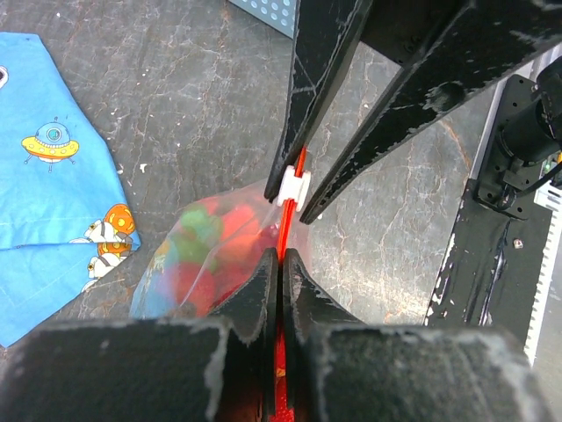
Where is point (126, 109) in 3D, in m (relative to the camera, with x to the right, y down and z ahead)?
(-0.185, -0.116, 0.391)

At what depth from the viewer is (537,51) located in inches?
2.84

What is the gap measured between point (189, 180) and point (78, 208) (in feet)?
0.375

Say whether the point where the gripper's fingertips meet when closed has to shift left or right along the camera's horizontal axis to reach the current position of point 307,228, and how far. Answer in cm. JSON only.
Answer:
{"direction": "right", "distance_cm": 2.6}

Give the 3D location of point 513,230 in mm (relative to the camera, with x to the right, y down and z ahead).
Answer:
(272, 24, 407)

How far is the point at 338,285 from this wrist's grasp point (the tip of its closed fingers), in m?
0.235

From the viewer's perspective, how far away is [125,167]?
374 millimetres

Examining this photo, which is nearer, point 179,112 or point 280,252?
point 280,252

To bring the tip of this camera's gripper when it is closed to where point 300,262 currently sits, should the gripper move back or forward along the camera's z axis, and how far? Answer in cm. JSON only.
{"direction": "back", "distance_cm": 2.4}

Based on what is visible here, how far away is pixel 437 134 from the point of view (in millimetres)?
433

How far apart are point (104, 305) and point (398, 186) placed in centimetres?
34.3

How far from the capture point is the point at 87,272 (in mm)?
340

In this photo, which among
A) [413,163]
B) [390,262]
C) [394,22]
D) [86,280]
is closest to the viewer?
[394,22]

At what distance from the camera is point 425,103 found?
95 millimetres

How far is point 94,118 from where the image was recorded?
384 millimetres

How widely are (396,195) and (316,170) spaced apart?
0.325ft

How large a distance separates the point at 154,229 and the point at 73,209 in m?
0.083

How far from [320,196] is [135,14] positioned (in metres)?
0.428

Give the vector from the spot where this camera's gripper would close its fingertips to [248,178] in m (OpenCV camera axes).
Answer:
(-0.040, -0.055, 0.238)

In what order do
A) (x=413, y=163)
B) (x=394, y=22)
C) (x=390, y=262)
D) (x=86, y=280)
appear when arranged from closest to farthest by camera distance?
(x=394, y=22)
(x=86, y=280)
(x=390, y=262)
(x=413, y=163)

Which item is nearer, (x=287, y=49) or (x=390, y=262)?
(x=390, y=262)

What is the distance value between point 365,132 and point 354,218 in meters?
0.286

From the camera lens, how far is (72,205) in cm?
34.9

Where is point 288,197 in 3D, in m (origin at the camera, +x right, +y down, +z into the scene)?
(0.001, -0.005, 0.136)

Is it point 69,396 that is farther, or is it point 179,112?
point 179,112

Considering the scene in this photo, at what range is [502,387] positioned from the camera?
0.097 ft

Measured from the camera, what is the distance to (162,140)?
0.387m
